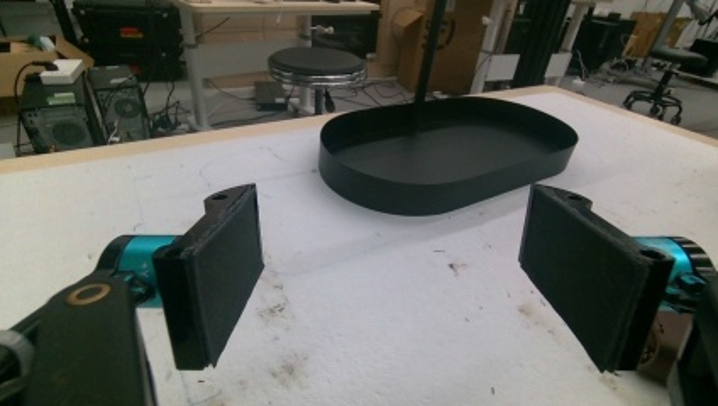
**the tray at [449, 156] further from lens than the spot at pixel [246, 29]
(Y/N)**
N

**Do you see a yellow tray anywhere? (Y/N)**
N

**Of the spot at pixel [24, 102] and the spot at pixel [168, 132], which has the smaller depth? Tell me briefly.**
Looks like the spot at pixel [24, 102].

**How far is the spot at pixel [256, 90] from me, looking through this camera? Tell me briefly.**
About 224.7 centimetres from the camera.

